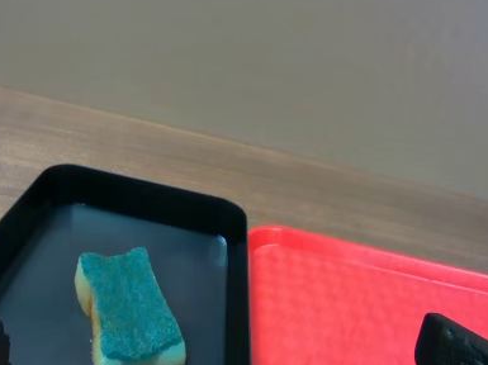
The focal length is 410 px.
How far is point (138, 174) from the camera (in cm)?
47.3
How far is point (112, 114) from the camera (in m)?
0.600
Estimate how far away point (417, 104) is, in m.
0.584
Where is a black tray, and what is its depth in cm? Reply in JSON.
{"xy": [86, 209], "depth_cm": 39.0}
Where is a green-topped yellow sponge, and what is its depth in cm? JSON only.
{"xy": [140, 347], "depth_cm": 24.9}
